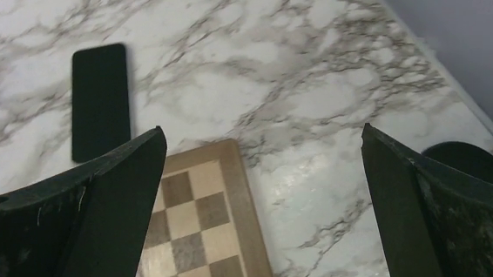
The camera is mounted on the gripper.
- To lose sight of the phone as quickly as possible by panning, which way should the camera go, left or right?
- Right.
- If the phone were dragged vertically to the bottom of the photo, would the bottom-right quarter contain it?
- No.
